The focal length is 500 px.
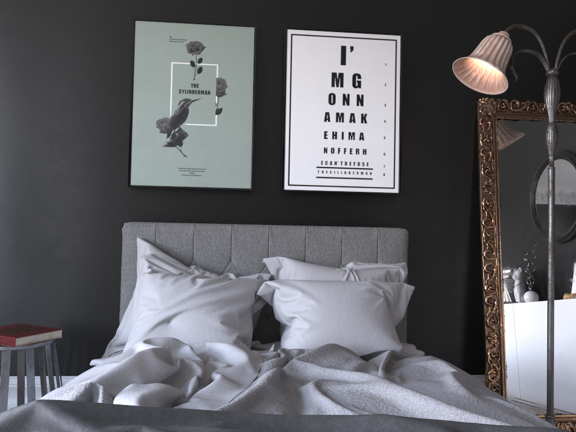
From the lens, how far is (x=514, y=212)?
3309 mm

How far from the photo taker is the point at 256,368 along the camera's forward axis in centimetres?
188

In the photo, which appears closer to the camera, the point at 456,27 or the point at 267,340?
the point at 267,340

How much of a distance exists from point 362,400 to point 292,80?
2245 millimetres

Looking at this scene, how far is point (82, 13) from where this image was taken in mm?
3192

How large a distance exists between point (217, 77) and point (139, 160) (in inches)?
28.6

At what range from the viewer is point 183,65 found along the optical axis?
3.19m

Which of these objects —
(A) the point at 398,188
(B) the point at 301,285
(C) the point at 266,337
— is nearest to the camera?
(B) the point at 301,285

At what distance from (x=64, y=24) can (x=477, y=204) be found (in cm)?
295

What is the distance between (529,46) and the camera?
3446 mm

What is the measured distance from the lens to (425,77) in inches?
133

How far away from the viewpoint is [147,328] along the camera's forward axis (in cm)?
241

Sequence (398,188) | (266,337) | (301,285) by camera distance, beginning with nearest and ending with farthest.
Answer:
(301,285)
(266,337)
(398,188)

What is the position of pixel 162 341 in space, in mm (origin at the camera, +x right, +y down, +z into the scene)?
(-503, 465, 2003)

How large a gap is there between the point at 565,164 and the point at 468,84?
1.07 metres

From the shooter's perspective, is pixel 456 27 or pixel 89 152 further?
pixel 456 27

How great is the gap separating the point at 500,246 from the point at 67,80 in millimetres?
2992

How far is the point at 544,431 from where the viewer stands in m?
1.27

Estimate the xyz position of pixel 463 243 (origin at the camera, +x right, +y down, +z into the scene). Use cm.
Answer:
(119, 12, 337)

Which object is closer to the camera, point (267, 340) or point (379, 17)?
point (267, 340)

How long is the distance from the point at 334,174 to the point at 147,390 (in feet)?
6.86

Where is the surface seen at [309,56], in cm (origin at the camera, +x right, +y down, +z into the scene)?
(14, -111, 326)

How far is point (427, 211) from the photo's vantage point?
11.0ft
